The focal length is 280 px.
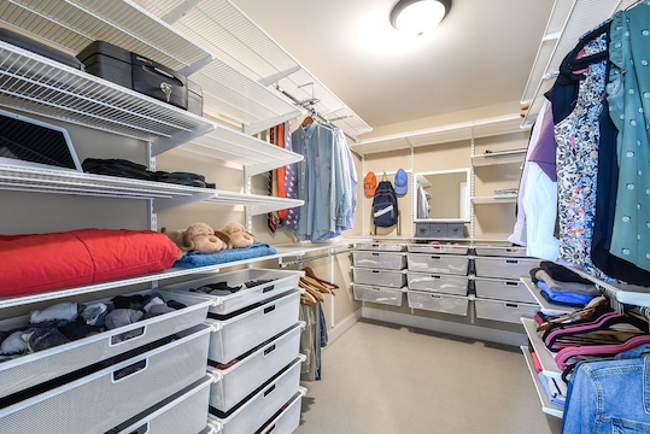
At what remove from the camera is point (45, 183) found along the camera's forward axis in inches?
32.6

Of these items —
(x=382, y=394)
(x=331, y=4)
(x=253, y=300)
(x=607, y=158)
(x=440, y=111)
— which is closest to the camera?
(x=607, y=158)

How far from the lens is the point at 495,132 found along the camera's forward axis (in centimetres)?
295

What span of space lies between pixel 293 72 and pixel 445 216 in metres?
2.35

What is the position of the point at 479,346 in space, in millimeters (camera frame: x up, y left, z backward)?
(-1345, -1579, -2848)

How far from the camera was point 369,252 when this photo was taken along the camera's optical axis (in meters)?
3.14

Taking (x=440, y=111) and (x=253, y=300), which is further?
(x=440, y=111)

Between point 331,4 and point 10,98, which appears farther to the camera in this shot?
point 331,4

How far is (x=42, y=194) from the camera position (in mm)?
1014

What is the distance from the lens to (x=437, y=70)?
2.34 metres

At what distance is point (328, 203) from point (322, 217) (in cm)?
12

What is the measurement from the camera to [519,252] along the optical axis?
2576 millimetres

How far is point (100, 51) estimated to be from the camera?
0.88m

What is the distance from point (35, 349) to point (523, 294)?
3.21 metres

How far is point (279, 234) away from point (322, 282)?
540 millimetres

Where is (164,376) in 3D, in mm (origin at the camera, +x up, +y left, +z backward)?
(-568, 569, -930)

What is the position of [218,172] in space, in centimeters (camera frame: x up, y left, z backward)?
(28, 69, -176)

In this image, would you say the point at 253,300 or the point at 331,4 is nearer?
the point at 253,300

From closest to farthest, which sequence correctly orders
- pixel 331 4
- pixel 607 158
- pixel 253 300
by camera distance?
pixel 607 158 < pixel 253 300 < pixel 331 4

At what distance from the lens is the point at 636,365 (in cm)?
75

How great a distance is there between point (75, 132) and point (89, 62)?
38cm

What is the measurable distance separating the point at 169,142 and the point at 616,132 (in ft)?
5.30

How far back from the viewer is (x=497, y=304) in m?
2.65
